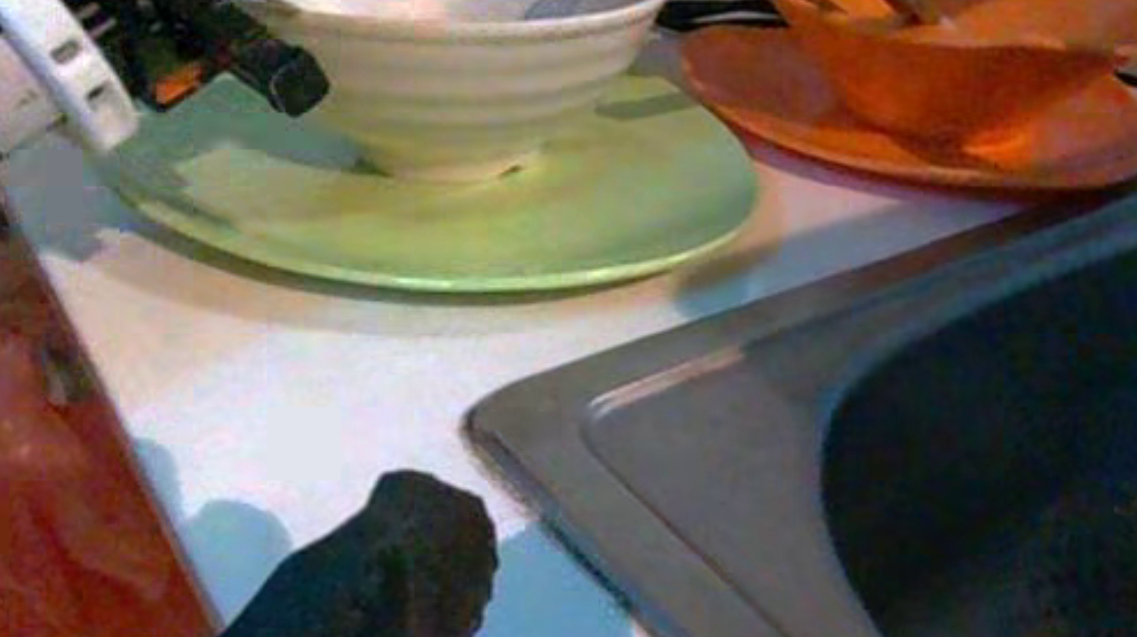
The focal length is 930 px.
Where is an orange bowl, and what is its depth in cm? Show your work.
Position in the image: (1043, 63)
Opposite edges: (773, 2), (1098, 78)
Span in pixels = sqrt((1098 - 773)^2 + (78 - 2)^2) = 334 px
Actual span ≈ 13.2 cm
Depth = focal length * actual span / span in pixels = 930 * 13.2 / 334 = 36.8 cm
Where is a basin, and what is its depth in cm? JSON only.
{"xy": [825, 479], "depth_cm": 23.8}
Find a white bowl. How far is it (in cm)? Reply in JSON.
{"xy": [449, 88], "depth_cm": 27.0}
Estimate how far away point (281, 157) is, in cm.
32.0
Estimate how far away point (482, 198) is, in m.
0.309
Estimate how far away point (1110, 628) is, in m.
0.087
